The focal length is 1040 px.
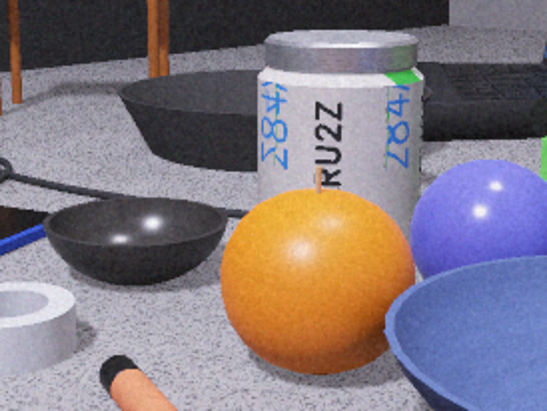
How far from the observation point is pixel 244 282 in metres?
0.372

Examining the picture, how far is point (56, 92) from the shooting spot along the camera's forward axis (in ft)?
3.557

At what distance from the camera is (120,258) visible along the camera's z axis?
0.461 metres

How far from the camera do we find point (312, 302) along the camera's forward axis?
1.182 ft

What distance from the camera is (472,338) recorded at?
0.383m

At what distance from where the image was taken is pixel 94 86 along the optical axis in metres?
1.128

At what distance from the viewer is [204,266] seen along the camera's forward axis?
519mm

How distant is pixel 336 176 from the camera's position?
1.634 ft

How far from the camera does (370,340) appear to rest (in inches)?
14.59
